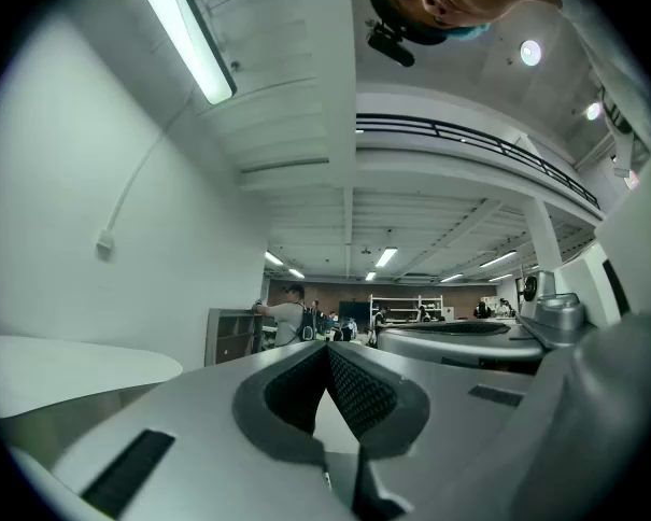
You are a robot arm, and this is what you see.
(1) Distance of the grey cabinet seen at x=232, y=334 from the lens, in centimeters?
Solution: 148.3 cm
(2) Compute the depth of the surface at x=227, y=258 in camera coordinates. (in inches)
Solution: 63.1 in
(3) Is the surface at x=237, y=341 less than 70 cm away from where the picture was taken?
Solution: nope
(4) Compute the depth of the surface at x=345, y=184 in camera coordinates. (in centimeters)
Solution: 152.5 cm
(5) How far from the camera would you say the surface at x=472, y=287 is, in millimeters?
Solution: 4302 mm
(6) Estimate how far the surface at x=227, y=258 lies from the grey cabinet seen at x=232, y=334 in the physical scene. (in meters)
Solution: 0.808 m
